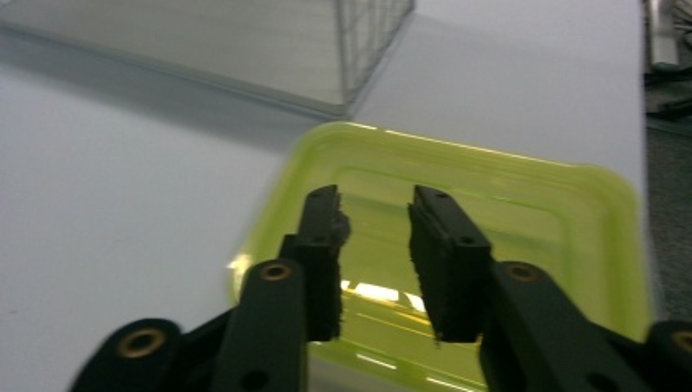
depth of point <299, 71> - 10.6 inches
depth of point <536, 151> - 9.1 inches
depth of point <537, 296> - 2.5 inches
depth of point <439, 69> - 11.1 inches
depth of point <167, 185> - 9.3 inches
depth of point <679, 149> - 40.1 inches
